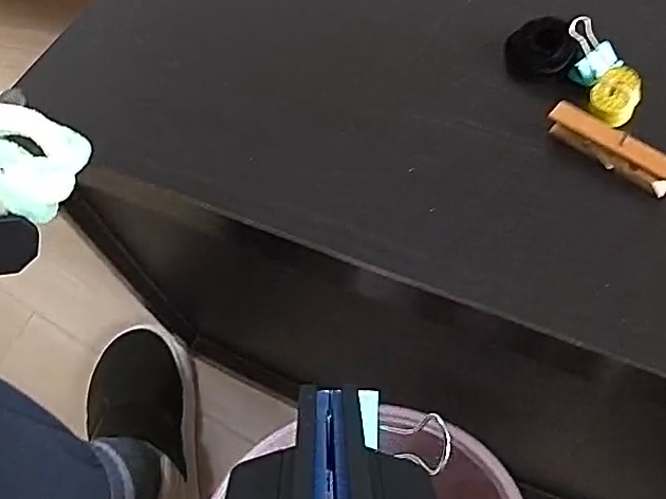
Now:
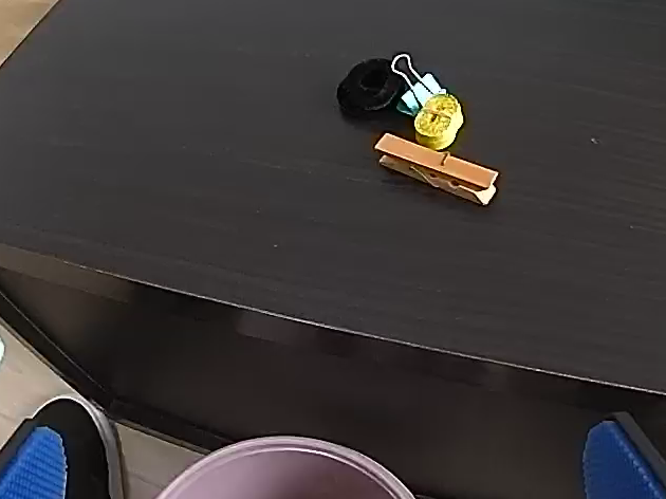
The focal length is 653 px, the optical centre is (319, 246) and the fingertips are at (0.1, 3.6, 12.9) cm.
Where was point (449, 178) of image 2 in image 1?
[627, 161]
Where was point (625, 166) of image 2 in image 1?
out of view
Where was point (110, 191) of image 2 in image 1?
[239, 124]
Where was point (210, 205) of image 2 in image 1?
[355, 155]
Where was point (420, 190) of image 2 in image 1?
[592, 171]
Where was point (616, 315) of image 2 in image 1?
out of view
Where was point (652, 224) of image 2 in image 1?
out of view
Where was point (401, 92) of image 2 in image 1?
[576, 58]
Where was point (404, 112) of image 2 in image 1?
[577, 81]
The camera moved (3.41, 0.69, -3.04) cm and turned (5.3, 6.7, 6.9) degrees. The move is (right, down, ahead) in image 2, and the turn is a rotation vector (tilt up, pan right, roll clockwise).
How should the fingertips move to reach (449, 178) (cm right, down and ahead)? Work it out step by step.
Same point in image 1: (627, 161)
Lens distortion: too large to triangulate
Depth: about 30.3 cm
Right of the camera: about 6.2 cm
Down from the camera: about -3.2 cm
Offset = (right, down, depth) - fingertips = (6.2, -3.2, 30.3) - (0.1, 3.6, 12.9) = (6.1, -6.8, 17.4) cm
Would the fingertips close on that exact spot? no
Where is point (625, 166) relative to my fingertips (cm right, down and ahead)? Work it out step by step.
Same point in image 1: out of view, so can't triangulate
Depth: about 29.8 cm
Right of the camera: about 15.2 cm
Down from the camera: about -4.0 cm
Offset = (right, down, depth) - fingertips = (15.2, -4.0, 29.8) - (0.1, 3.6, 12.9) = (15.1, -7.6, 16.9) cm
Would the fingertips close on that exact spot? no
